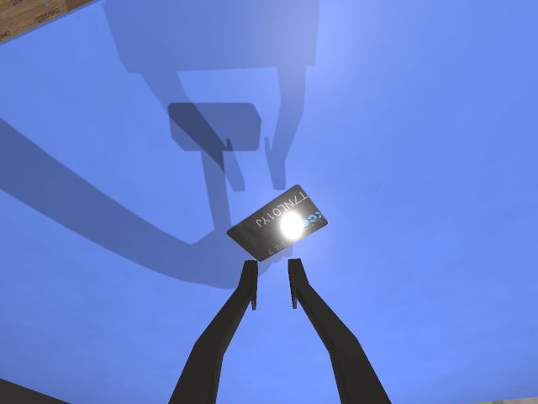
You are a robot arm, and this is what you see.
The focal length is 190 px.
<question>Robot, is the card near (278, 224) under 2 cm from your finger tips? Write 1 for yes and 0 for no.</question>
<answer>0</answer>
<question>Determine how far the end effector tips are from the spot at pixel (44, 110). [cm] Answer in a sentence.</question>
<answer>Measured from the fingertips, the spot at pixel (44, 110) is 19.1 cm away.</answer>
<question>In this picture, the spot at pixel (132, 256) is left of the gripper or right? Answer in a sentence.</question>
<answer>Compared with the jaws, the spot at pixel (132, 256) is off to the left.</answer>
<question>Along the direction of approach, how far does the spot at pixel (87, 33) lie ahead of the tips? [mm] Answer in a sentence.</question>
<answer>Looking down the gripper's axis, the fingertips are behind the spot at pixel (87, 33) by 37 mm.</answer>
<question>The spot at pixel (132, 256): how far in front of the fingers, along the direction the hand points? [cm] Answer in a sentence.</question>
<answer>The forward offset of the spot at pixel (132, 256) from the gripper's fingertips along the gripper's axis is 5.1 cm.</answer>
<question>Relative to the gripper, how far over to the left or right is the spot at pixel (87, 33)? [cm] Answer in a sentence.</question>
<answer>Laterally, the spot at pixel (87, 33) lies away from the gripper tips by 10.7 cm to the left.</answer>
